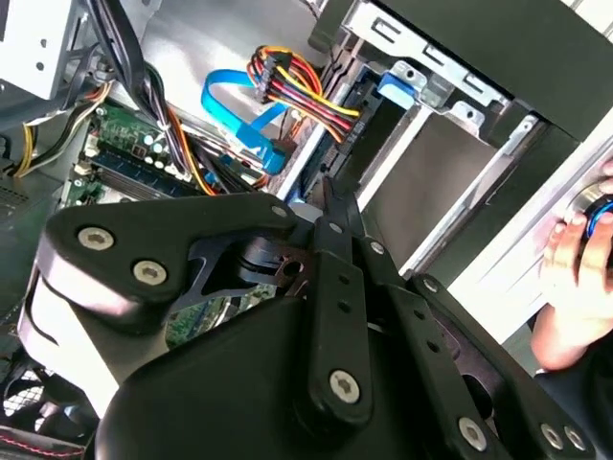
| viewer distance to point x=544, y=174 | 177 mm |
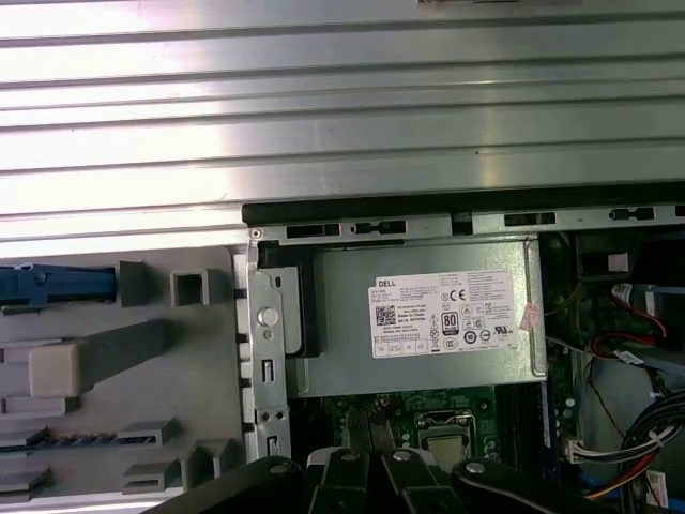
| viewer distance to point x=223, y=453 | 344 mm |
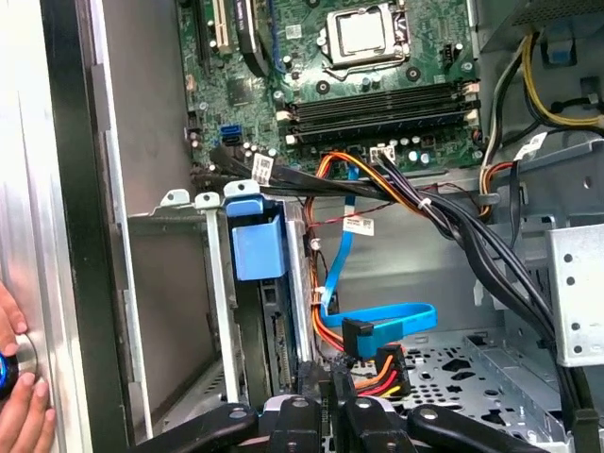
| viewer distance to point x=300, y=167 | 313 mm |
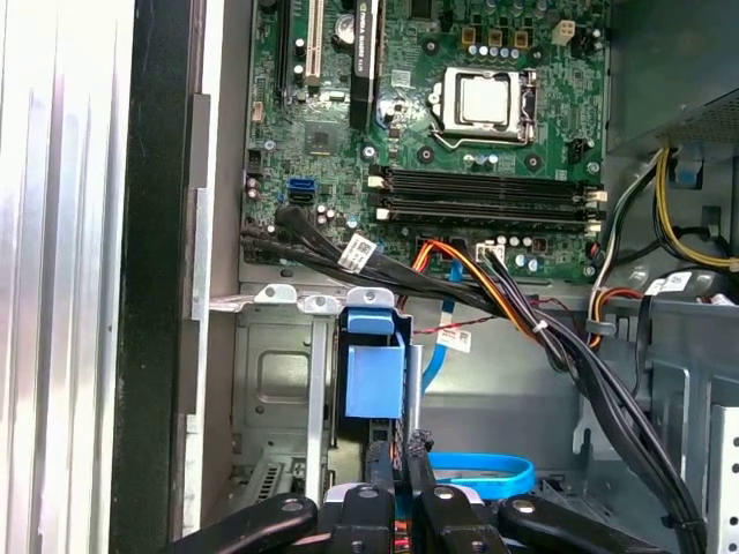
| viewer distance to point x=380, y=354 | 168 mm |
